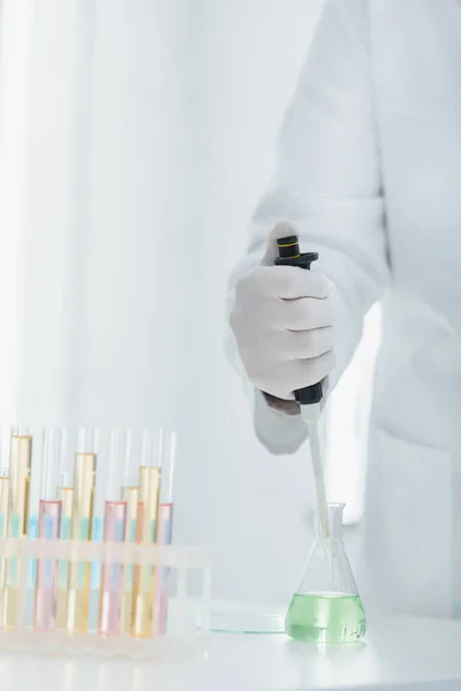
<question>So how far away from us is the erlenmeyer flask at pixel x=327, y=590 in this picture?</question>
<answer>1.099m</answer>
<question>Along its longest axis, how long is the transparent glass tube at pixel x=81, y=530?</question>
<answer>0.134m</answer>
<question>If I drew a straight line from the test tube at pixel x=146, y=538 to the erlenmeyer flask at pixel x=327, y=590, how long would it be?</question>
<answer>0.149m</answer>
<question>Let me know the length of the test tube at pixel x=146, y=538.</question>
<answer>0.138m</answer>
<question>From the image, estimate how long the micropipette really is.</question>
<answer>0.216m</answer>
